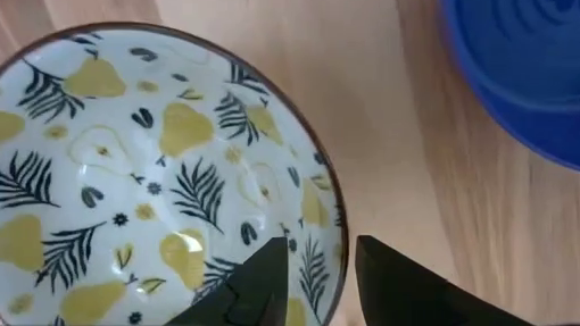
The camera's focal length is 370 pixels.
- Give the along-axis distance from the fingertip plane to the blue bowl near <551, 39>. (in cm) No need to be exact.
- Something like 5 cm.
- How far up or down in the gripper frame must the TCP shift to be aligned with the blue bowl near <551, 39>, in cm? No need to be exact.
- Approximately 6 cm up.
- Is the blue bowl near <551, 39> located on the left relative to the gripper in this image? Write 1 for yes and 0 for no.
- 0
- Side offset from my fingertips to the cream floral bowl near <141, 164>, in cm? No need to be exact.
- I'd say 7 cm left.
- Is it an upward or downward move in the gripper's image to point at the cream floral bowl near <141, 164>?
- Move up in the image.
